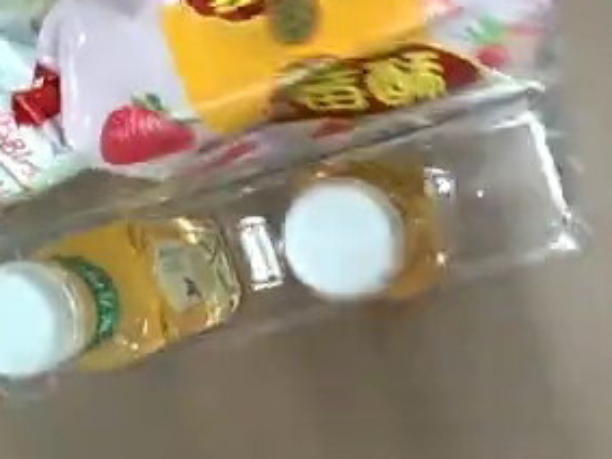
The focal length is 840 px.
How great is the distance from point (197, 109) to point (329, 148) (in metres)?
0.175

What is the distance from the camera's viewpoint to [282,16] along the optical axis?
0.274 metres

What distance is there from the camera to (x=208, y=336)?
0.471 m

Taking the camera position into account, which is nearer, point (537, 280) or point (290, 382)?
point (537, 280)

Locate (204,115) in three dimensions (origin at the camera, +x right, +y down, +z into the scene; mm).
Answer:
(-31, -35, 284)

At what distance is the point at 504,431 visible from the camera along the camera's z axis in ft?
1.432

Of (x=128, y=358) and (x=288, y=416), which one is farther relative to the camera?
(x=288, y=416)

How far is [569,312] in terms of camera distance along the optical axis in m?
0.427

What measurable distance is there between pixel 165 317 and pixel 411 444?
15.9 cm

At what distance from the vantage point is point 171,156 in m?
0.311

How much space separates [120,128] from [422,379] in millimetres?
230

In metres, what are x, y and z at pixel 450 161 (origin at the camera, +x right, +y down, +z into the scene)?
(0.076, -0.035, 0.438)

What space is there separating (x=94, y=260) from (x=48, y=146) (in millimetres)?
68

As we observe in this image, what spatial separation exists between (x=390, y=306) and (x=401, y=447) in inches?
3.08

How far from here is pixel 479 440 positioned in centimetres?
44.0

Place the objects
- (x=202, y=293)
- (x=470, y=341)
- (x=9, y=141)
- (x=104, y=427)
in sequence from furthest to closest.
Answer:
(x=104, y=427), (x=470, y=341), (x=202, y=293), (x=9, y=141)

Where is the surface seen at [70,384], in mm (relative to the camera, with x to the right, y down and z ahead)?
(-129, 87, 489)

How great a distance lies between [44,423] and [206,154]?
24.0 centimetres

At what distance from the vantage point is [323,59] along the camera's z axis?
0.272 metres

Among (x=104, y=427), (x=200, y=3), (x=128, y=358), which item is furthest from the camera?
(x=104, y=427)

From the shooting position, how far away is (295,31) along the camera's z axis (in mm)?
273

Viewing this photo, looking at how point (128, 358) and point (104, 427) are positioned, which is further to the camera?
point (104, 427)

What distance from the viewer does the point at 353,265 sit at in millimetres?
287
